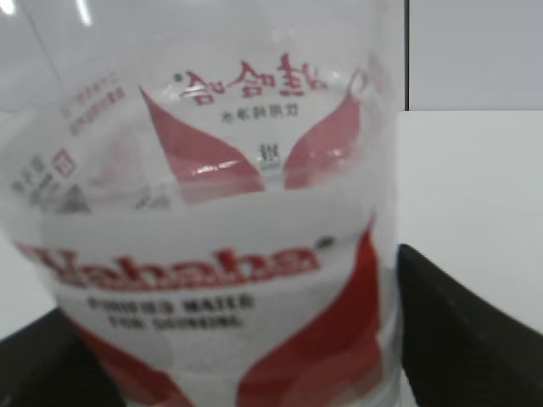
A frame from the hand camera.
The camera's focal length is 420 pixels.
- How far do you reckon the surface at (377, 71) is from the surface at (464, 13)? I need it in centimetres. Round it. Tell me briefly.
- Measured in 3D, the distance from the surface at (377, 71) to the surface at (464, 13) is 7 centimetres.
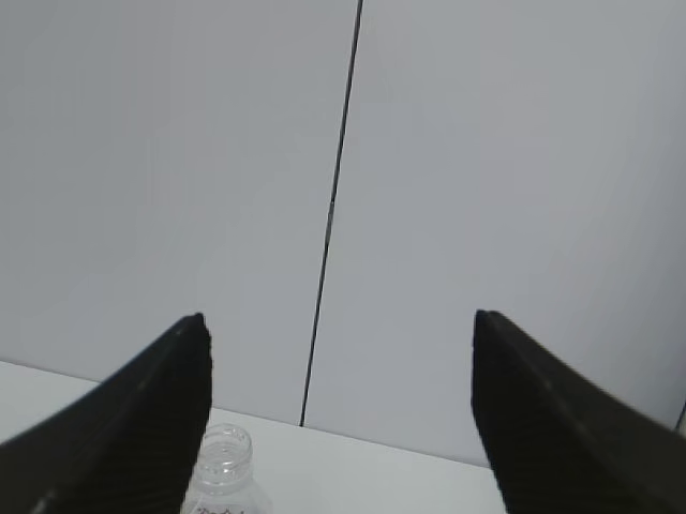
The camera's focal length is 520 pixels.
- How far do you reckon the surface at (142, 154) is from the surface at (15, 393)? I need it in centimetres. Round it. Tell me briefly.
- Measured in 3D, the distance from the surface at (142, 154) to the surface at (15, 393) is 31 centimetres.
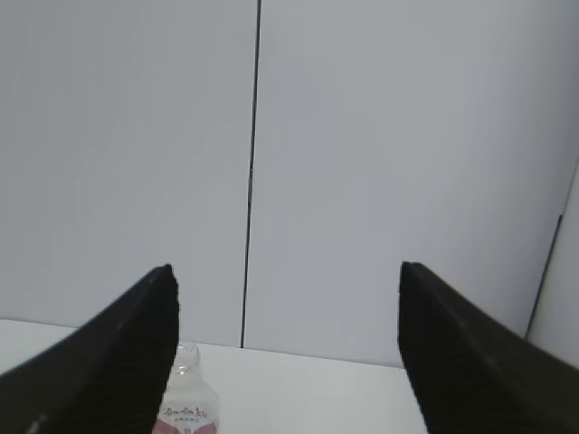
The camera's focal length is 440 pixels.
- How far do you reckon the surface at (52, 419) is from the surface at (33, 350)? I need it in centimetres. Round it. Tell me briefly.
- Measured in 3D, the distance from the surface at (52, 419) to the surface at (33, 350) is 65 centimetres.
